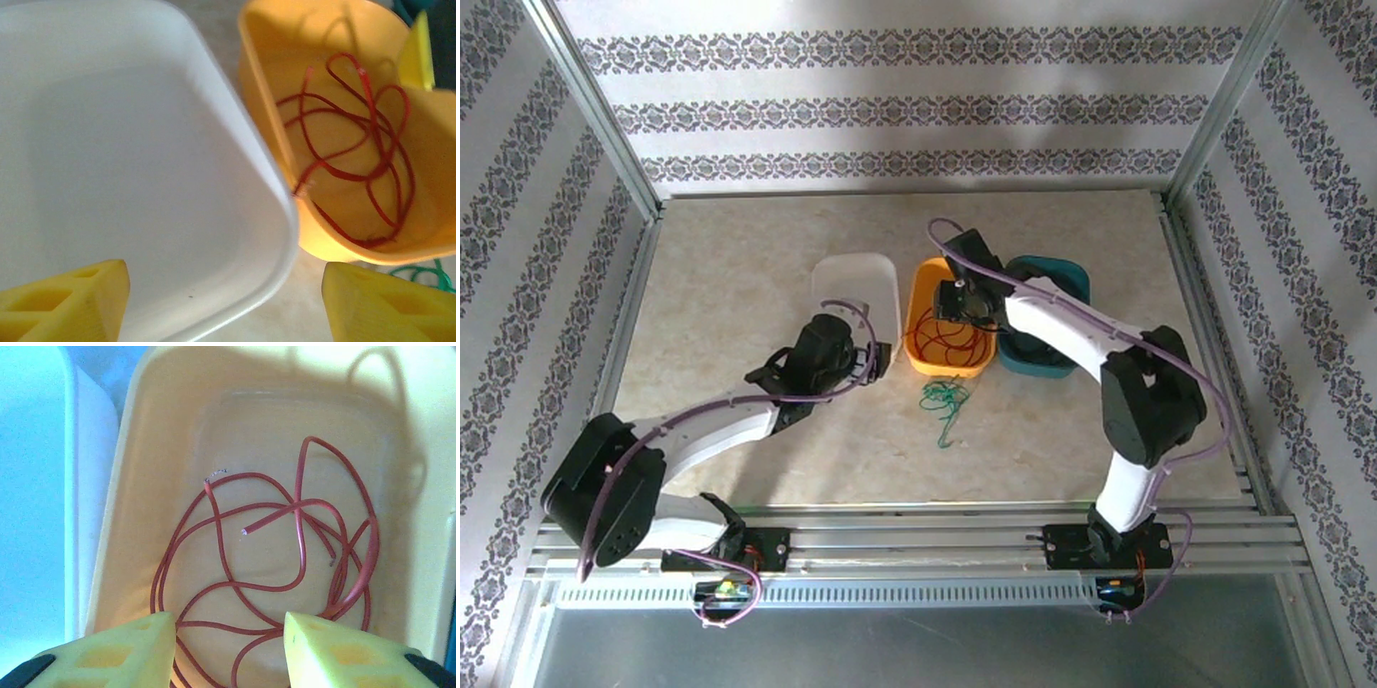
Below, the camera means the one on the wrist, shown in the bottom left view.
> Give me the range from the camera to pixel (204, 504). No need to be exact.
The camera is 20 cm from pixel (204, 504).
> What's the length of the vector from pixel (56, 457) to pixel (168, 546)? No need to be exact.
It comes to 13 cm.
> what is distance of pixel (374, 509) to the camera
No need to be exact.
Estimated at 18 cm.
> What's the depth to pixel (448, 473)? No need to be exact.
Depth: 12 cm.
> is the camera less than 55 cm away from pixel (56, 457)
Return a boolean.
true
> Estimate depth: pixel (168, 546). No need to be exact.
About 20 cm.
